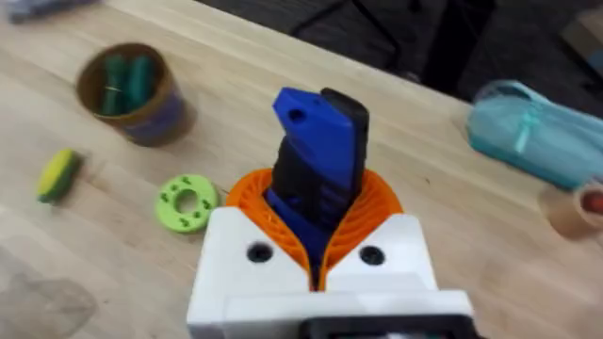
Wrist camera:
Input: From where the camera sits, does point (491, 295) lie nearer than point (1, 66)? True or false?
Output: True.
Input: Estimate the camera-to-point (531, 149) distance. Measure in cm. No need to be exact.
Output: The depth is 49 centimetres.
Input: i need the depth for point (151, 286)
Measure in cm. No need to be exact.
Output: About 48 centimetres from the camera.
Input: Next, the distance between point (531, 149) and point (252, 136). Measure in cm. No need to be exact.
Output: The distance is about 43 centimetres.
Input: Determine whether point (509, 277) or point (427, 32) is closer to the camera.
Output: The closer one is point (509, 277).
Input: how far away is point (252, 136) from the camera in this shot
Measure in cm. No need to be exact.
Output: It's roughly 59 centimetres from the lens.
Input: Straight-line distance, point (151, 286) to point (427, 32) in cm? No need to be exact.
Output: The distance is about 177 centimetres.
